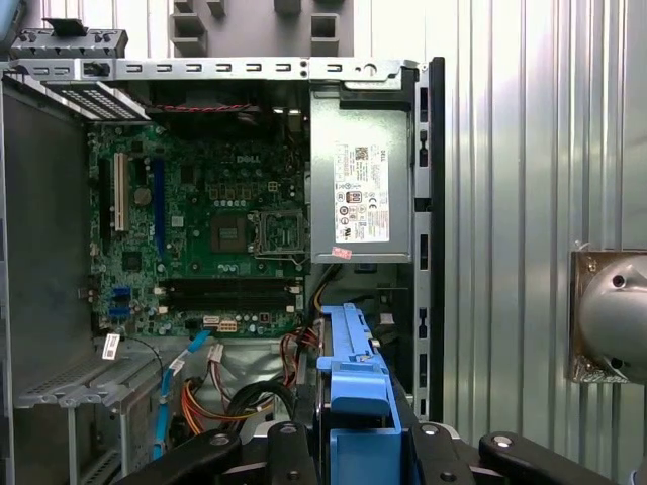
<question>What's nearer the camera in this picture, the spot at pixel (79,81) or the spot at pixel (598,158)?</question>
<answer>spot at pixel (79,81)</answer>
<question>distance from camera to the spot at pixel (591,186) in m?</question>
<answer>0.478</answer>
<question>In this picture, how far from the camera is the spot at pixel (134,428) in m?</question>
<answer>0.348</answer>
